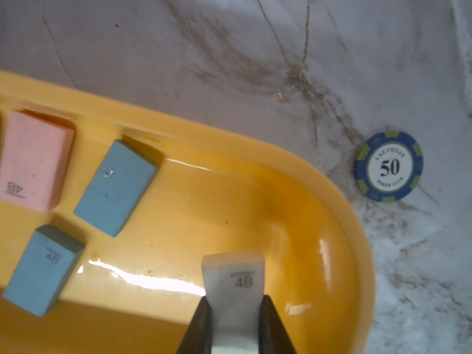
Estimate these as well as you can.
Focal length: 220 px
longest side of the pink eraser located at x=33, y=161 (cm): 5
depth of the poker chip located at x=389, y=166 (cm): 13
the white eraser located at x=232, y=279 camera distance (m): 0.09
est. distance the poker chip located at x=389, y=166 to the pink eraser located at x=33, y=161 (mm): 192
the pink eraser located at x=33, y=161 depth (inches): 4
